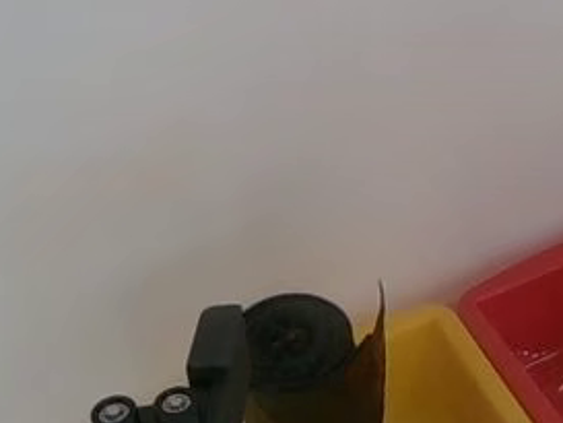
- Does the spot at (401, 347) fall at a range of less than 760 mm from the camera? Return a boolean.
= true
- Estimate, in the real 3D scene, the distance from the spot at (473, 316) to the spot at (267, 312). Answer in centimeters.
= 14.7
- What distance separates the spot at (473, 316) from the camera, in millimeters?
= 398
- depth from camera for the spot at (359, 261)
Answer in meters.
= 0.397
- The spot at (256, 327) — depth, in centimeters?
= 28.7
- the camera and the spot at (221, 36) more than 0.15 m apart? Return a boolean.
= true
